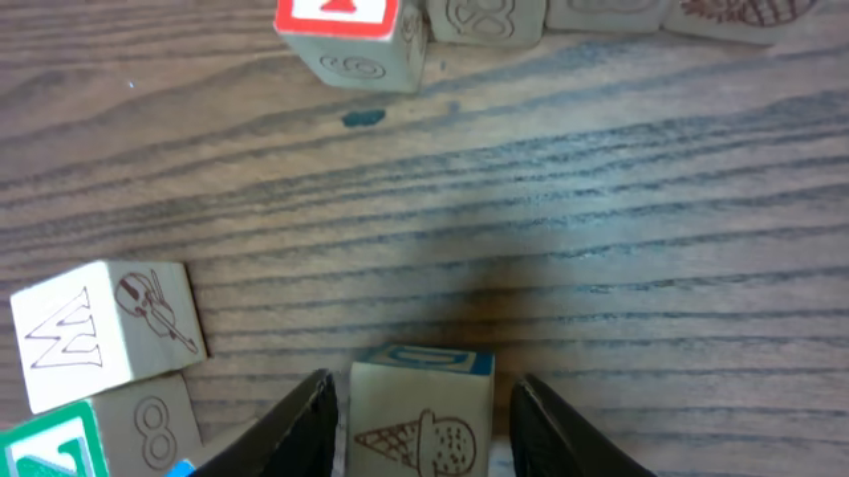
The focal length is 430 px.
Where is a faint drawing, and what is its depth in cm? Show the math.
Location: (429, 443)
Edge pixels: (357, 443), (475, 443)
Size in pixels = 475 - 357 = 118 px
Actual size ≈ 2.4 cm
Distance from the camera = focal length * actual size / size in pixels = 430 * 2.4 / 118 = 8.7 cm
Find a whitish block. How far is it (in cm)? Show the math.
Location: (108, 329)
Edge pixels: (84, 265), (122, 384)
Size in pixels = sqrt((122 - 84)^2 + (384 - 265)^2) = 125 px
Actual size ≈ 3.1 cm
Distance from the camera = focal length * actual size / size in pixels = 430 * 3.1 / 125 = 10.7 cm
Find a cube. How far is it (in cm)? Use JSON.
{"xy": [122, 432], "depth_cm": 10.5}
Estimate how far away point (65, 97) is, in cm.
14.9
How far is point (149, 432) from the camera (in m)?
0.112
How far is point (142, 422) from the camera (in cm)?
11.1
